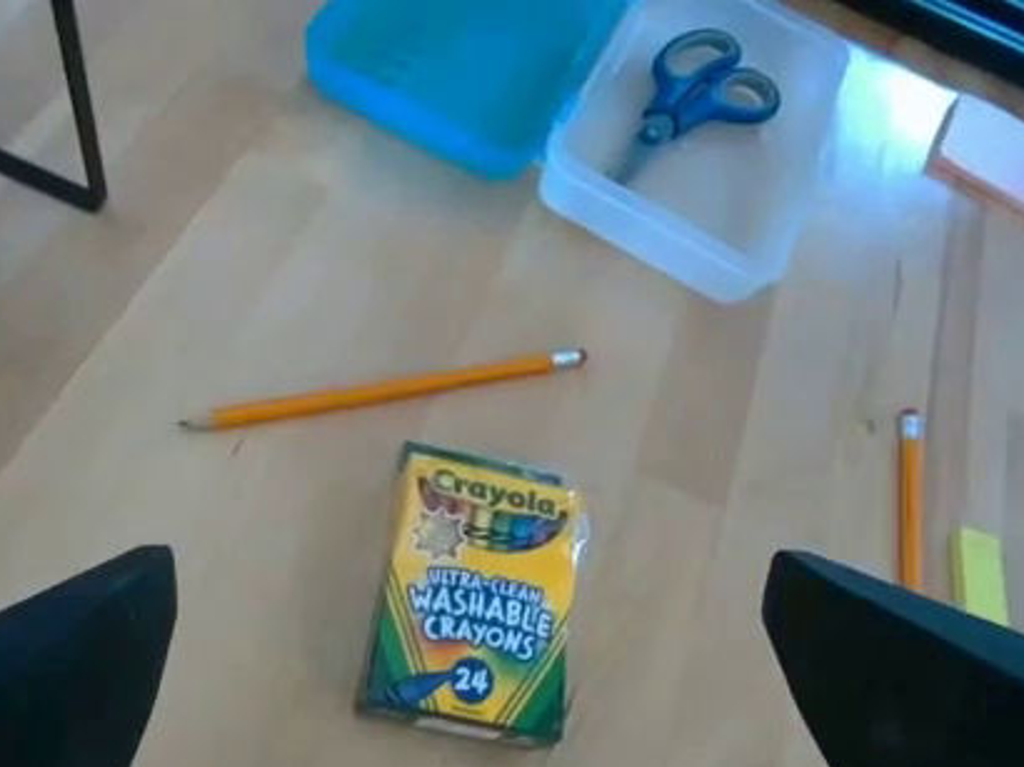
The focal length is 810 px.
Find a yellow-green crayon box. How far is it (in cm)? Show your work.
Location: (490, 525)
Edges: (457, 733), (506, 462)
Apparent size = √((506 − 457)² + (733 − 462)²) = 275 px
True size ≈ 10.6 cm
Depth = focal length × true size ÷ apparent size = 810 × 10.6 ÷ 275 = 31.2 cm
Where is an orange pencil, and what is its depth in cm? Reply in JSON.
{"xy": [268, 410], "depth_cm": 34.3}
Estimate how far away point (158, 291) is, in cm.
36.1
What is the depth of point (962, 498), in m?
0.40
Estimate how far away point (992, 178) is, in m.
0.51
